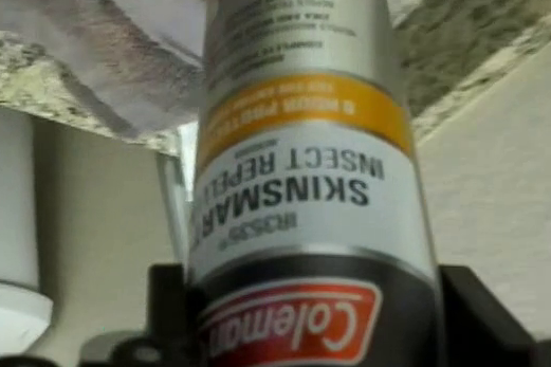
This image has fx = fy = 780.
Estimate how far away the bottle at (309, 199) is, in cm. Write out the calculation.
Real size ≈ 4.9 cm
Edge pixels: (190, 221), (420, 179)
Size in pixels = √((420 − 190)² + (221 − 179)²) = 234 px
Distance = focal length × real size ÷ size in pixels = 780 × 4.9 ÷ 234 = 16.3 cm
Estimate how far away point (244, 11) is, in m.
0.188
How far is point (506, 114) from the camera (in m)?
0.434
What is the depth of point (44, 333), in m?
1.102
